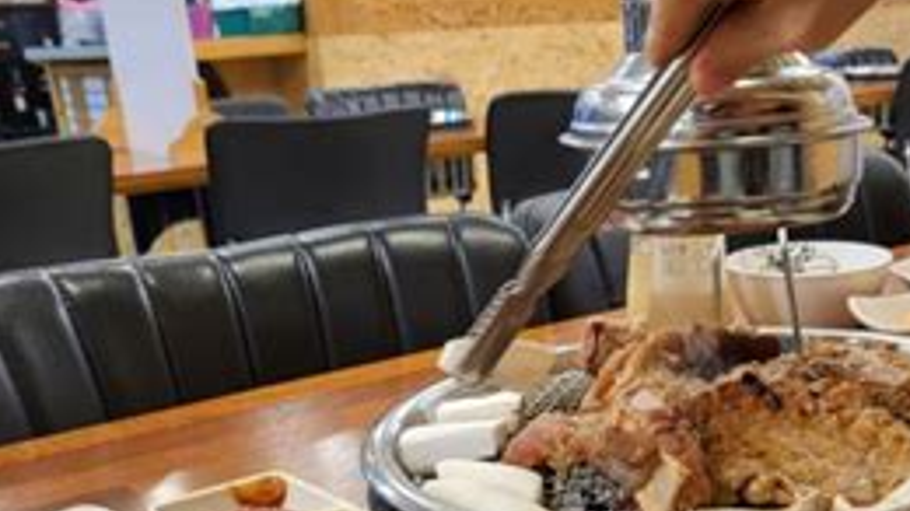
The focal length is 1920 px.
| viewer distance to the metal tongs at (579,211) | 760 mm |
